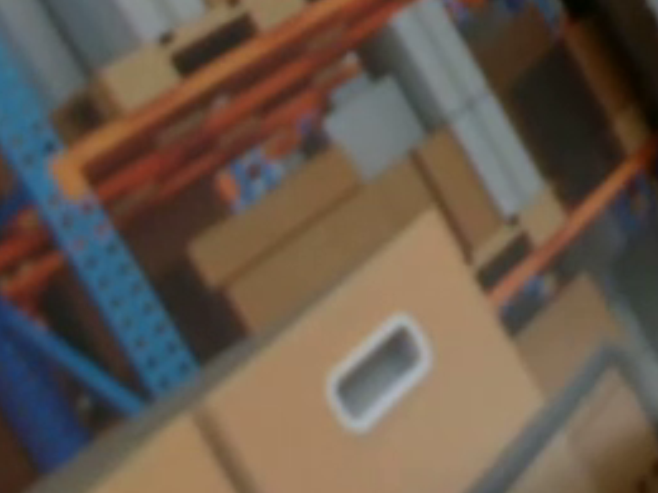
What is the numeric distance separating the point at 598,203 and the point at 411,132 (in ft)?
0.057

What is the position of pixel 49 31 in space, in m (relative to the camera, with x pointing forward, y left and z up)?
(0.091, 0.017, 0.013)

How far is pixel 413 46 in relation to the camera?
104mm

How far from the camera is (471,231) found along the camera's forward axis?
10.4 centimetres

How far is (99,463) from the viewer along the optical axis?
8.8cm

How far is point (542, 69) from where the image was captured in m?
0.111

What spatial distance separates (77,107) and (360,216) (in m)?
0.020

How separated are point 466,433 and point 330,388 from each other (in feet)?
0.035

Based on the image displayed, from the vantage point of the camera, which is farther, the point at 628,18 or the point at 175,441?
the point at 628,18

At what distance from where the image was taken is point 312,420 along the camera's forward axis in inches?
3.74

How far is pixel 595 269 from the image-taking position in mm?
110

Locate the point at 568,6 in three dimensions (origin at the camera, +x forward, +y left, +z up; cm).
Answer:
(11.4, -1.8, 1.8)

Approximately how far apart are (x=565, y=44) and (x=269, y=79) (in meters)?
0.027

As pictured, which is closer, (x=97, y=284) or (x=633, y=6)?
(x=97, y=284)

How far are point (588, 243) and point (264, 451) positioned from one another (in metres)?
0.031

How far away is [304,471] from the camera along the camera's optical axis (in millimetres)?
94

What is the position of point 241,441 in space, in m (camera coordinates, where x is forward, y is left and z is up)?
(0.093, 0.005, -0.012)

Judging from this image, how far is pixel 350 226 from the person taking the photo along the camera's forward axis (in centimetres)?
9.9

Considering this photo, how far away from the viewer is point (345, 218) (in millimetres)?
99
